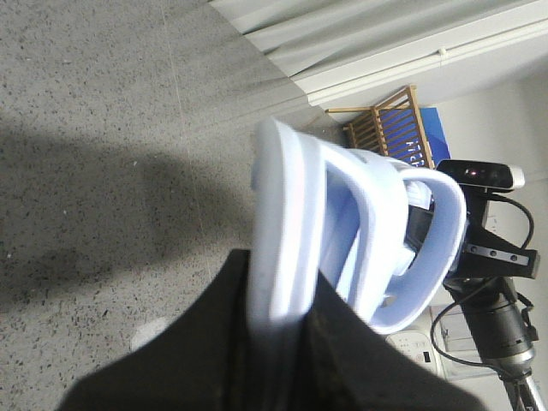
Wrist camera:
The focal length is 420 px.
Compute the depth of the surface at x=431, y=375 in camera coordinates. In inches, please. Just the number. 2.4
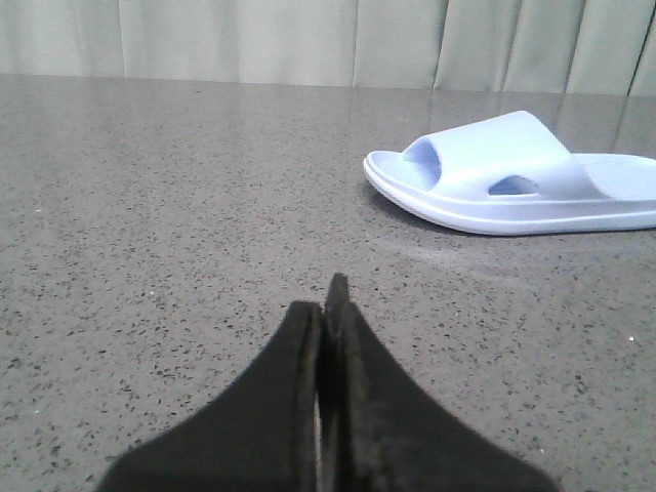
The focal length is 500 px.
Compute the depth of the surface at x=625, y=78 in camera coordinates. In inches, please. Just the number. 28.8
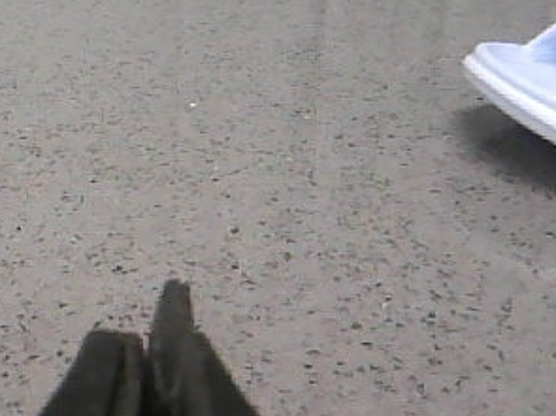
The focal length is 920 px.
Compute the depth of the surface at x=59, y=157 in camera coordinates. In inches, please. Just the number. 12.6
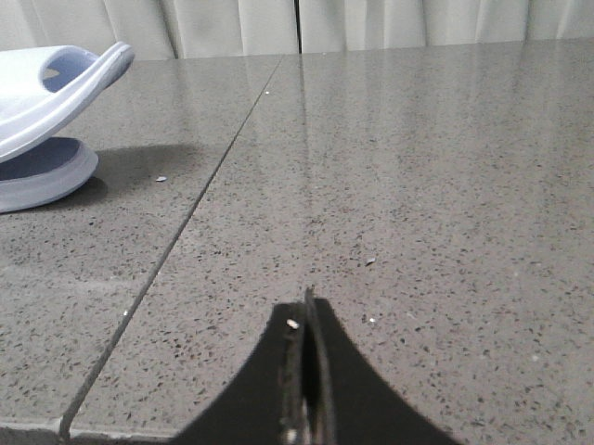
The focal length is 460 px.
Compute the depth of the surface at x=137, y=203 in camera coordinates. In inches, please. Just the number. 12.7
